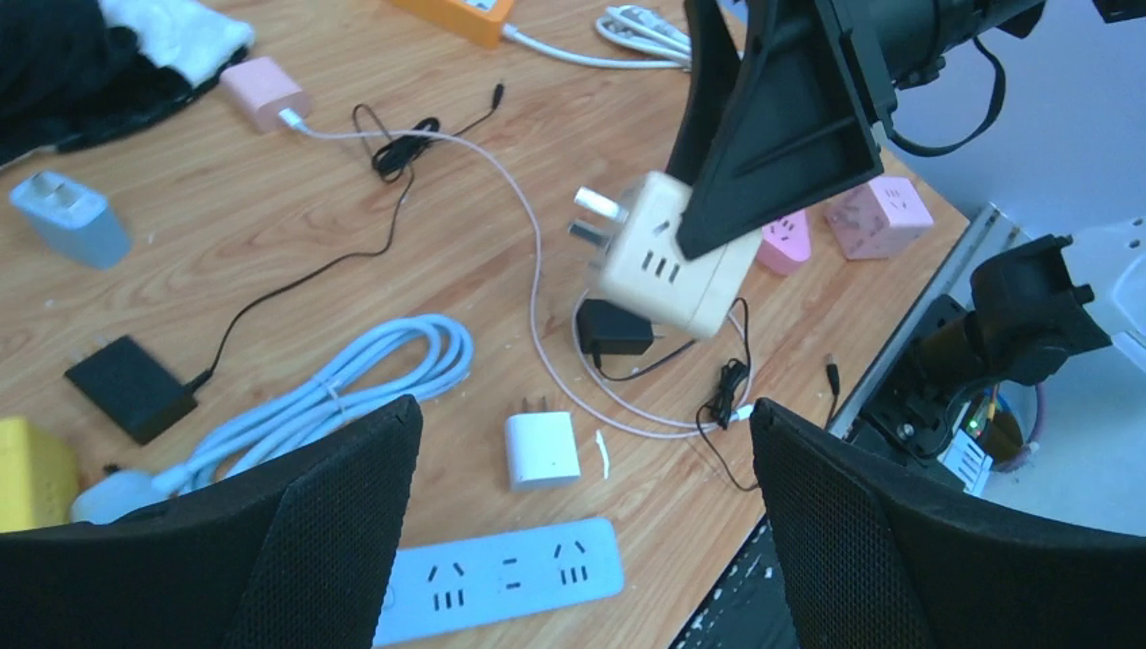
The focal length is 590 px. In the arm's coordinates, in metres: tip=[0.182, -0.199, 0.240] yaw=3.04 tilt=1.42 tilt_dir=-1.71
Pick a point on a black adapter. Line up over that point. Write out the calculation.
Black adapter: pixel (120, 377)
Spot straight below the gripper: (474, 549)
Error right in the picture ≈ -0.196 m
Error up in the picture ≈ 0.069 m
Picture right, in the arm's axes = (cos(yaw), sin(yaw)) = (cos(3.04), sin(3.04)) = (-0.995, 0.101)
Picture up, in the arm's axes = (-sin(yaw), cos(yaw)) = (-0.101, -0.995)
Move = error right × picture right + error up × picture up = -0.196 × (-0.995, 0.101) + 0.069 × (-0.101, -0.995) = (0.188, -0.088) m
New position = tip + move = (0.182, -0.199) + (0.188, -0.088) = (0.370, -0.287) m
Distance to move = √(0.188² + (-0.088)²) = 0.208 m
Already lined up (within 0.02 m)? 0.208 ≥ 0.02, so no
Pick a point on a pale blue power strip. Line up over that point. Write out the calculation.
Pale blue power strip: pixel (470, 582)
Spot straight below the gripper: (474, 549)
Error right in the picture ≈ 0.000 m
Error up in the picture ≈ -0.017 m
Picture right, in the arm's axes = (cos(yaw), sin(yaw)) = (cos(3.04), sin(3.04)) = (-0.995, 0.101)
Picture up, in the arm's axes = (-sin(yaw), cos(yaw)) = (-0.101, -0.995)
Move = error right × picture right + error up × picture up = 0.000 × (-0.995, 0.101) + (-0.017) × (-0.101, -0.995) = (0.002, 0.017) m
New position = tip + move = (0.182, -0.199) + (0.002, 0.017) = (0.184, -0.182) m
Distance to move = √(0.002² + 0.017²) = 0.017 m
Already lined up (within 0.02 m)? 0.017 < 0.02, so yes
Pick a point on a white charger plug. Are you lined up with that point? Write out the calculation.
White charger plug: pixel (538, 431)
Spot straight below the gripper: (474, 549)
Error right in the picture ≈ 0.031 m
Error up in the picture ≈ 0.072 m
Picture right, in the arm's axes = (cos(yaw), sin(yaw)) = (cos(3.04), sin(3.04)) = (-0.995, 0.101)
Picture up, in the arm's axes = (-sin(yaw), cos(yaw)) = (-0.101, -0.995)
Move = error right × picture right + error up × picture up = 0.031 × (-0.995, 0.101) + 0.072 × (-0.101, -0.995) = (-0.038, -0.069) m
New position = tip + move = (0.182, -0.199) + (-0.038, -0.069) = (0.144, -0.268) m
Distance to move = √((-0.038)² + (-0.069)²) = 0.079 m
Lined up (within 0.02 m)? 0.079 ≥ 0.02, so no
